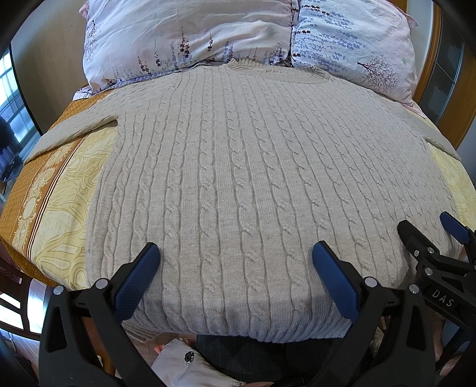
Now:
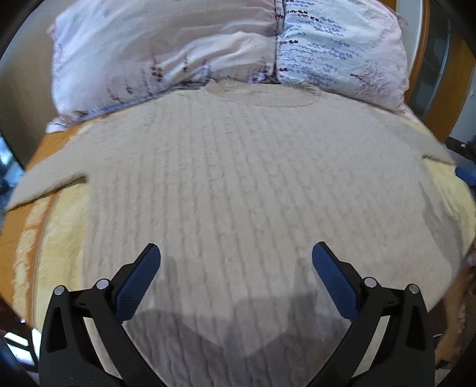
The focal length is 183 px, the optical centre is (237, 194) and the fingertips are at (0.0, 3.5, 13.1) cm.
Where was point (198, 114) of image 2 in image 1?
[220, 82]
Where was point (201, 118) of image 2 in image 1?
[222, 84]
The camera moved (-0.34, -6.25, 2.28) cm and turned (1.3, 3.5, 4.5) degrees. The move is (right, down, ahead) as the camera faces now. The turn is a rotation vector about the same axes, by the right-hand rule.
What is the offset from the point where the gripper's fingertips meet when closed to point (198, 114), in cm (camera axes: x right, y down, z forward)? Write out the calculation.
Match in image 1: (220, 82)
Lens distortion: too large to triangulate
Depth ~ 23.6 cm
Right of the camera ~ -5.4 cm
Down from the camera ~ -11.2 cm
Offset = (right, down, depth) - fingertips = (-5.4, -11.2, 23.6) - (0.0, 3.5, 13.1) = (-5.4, -14.7, 10.5) cm
Between the fingers? no
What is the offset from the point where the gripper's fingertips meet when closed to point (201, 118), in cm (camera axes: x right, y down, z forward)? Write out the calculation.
Match in image 1: (222, 84)
Lens distortion: too large to triangulate
Depth ~ 23.1 cm
Right of the camera ~ -4.8 cm
Down from the camera ~ -10.4 cm
Offset = (right, down, depth) - fingertips = (-4.8, -10.4, 23.1) - (0.0, 3.5, 13.1) = (-4.8, -13.9, 10.0) cm
Between the fingers? no
